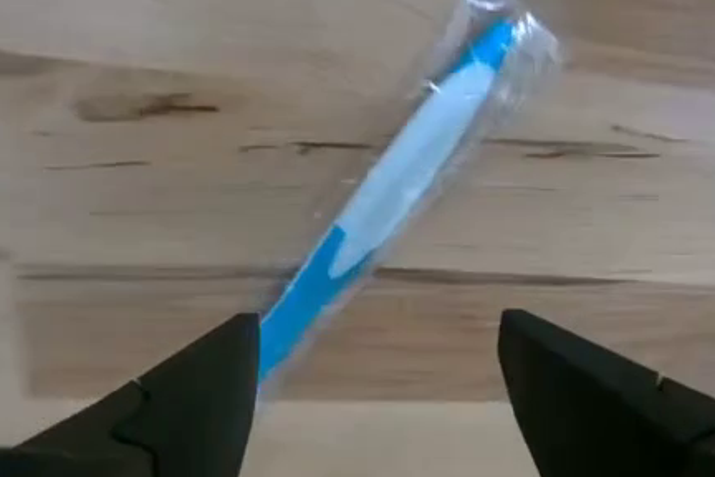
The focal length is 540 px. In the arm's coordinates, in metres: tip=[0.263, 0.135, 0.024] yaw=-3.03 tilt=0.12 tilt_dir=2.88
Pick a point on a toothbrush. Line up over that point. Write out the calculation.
Toothbrush: pixel (399, 179)
Spot straight below the gripper: (366, 268)
Error right in the image ≈ 0.008 m
Error up in the image ≈ 0.022 m
Image right, in the arm's axes = (cos(yaw), sin(yaw)) = (cos(-3.03), sin(-3.03)) = (-0.994, -0.111)
Image up, in the arm's axes = (-sin(yaw), cos(yaw)) = (0.111, -0.994)
Move = error right × image right + error up × image up = 0.008 × (-0.994, -0.111) + 0.022 × (0.111, -0.994) = (-0.006, -0.023) m
New position = tip + move = (0.263, 0.135) + (-0.006, -0.023) = (0.257, 0.112) m
Distance to move = √((-0.006)² + (-0.023)²) = 0.024 m
Lined up already (within 0.02 m)? 0.024 ≥ 0.02, so no
